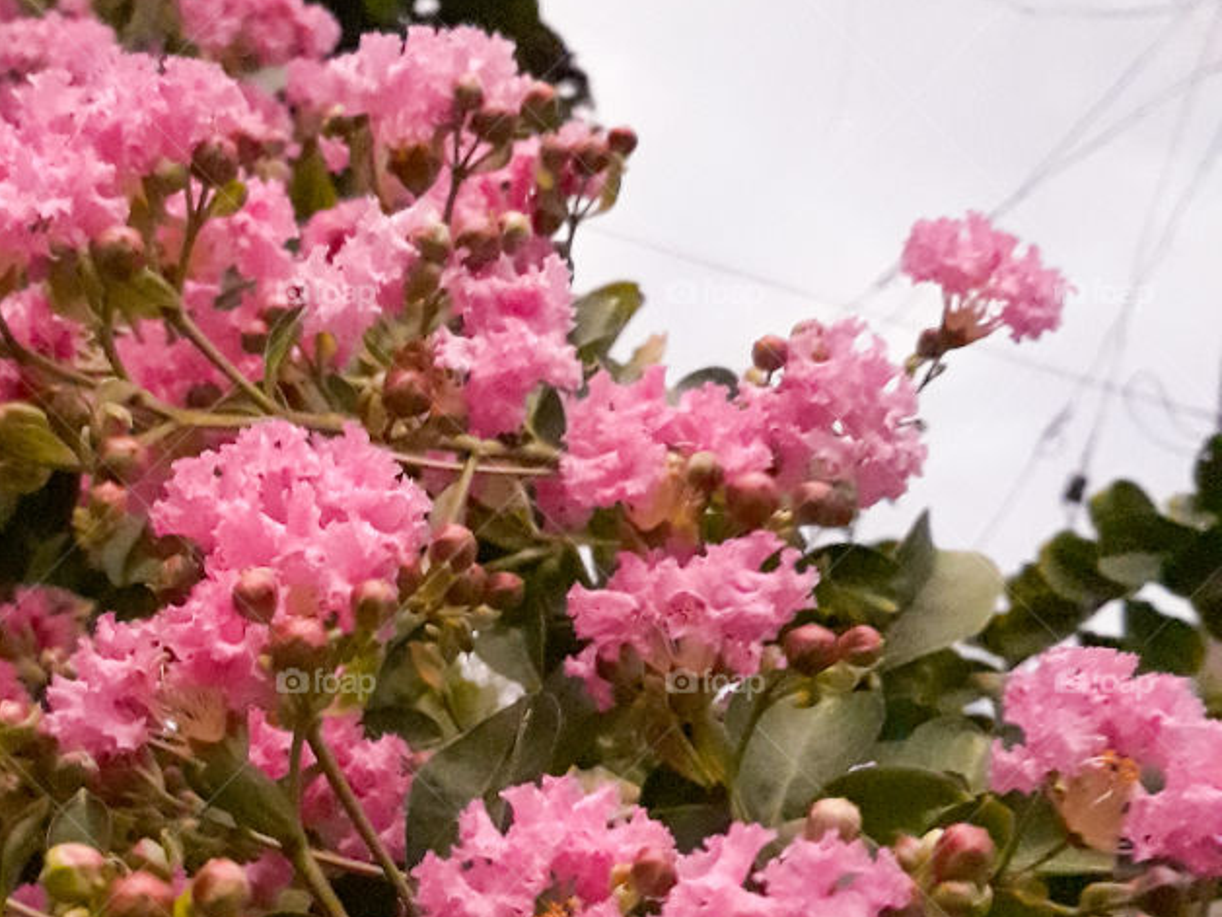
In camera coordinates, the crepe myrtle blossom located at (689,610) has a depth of 31.0 cm.
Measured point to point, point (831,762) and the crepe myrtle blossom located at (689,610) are 3.8 cm apart.
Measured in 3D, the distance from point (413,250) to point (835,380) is 6.1 cm.
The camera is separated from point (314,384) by 36.8 cm.
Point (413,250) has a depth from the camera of 34.7 cm.
